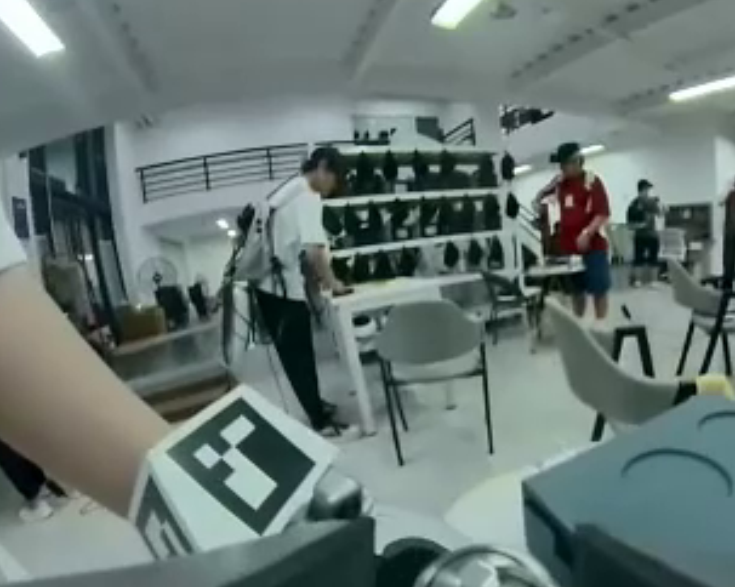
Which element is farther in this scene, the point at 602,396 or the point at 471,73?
the point at 471,73

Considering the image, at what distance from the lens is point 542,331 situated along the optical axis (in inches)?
131.18

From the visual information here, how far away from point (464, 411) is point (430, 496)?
761 mm

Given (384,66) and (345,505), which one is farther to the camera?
(384,66)

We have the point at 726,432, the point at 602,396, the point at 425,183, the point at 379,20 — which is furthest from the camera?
the point at 425,183

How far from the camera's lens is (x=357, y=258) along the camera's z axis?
10.766 feet

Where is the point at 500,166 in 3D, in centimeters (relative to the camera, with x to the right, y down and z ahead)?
(131.0, -135.7, 355.1)

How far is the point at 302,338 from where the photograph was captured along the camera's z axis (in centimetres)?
217.4

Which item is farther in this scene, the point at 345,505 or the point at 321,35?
the point at 321,35

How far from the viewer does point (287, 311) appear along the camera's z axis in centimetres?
214.9

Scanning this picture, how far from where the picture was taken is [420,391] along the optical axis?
248.3 centimetres

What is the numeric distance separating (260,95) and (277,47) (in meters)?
0.560

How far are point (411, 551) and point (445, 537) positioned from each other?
0.024 m

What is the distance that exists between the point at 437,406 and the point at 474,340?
90.9cm

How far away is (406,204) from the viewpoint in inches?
133.72

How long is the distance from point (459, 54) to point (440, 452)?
151.93 inches

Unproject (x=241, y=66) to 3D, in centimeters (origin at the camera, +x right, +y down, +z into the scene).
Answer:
(-130.5, -217.6, 343.4)

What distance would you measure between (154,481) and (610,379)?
847 mm

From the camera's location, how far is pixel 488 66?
3762mm

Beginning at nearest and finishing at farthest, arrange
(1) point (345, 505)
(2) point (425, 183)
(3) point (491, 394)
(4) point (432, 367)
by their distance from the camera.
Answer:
(1) point (345, 505) < (4) point (432, 367) < (3) point (491, 394) < (2) point (425, 183)

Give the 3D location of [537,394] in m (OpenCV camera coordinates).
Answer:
(1.061, 0.638, 2.077)

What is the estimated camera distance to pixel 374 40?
2.850 m

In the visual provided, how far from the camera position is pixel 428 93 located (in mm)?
3973
